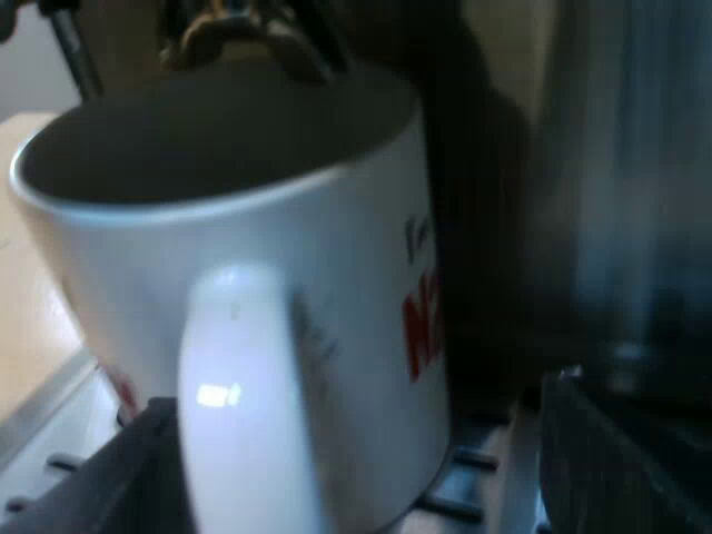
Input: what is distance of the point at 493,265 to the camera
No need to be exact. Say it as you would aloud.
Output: nineteen centimetres
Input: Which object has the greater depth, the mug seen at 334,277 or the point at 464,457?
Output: the point at 464,457
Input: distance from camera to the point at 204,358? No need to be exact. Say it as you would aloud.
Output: ten centimetres
